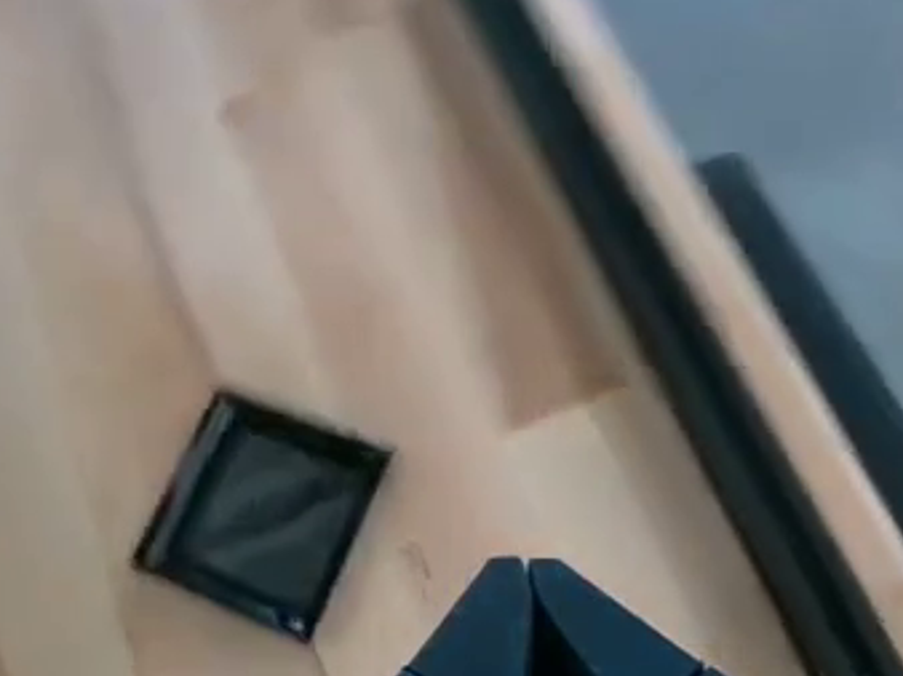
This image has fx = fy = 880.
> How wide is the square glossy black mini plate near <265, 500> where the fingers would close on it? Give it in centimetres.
5.8 cm
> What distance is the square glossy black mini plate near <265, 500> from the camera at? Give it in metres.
0.272 m
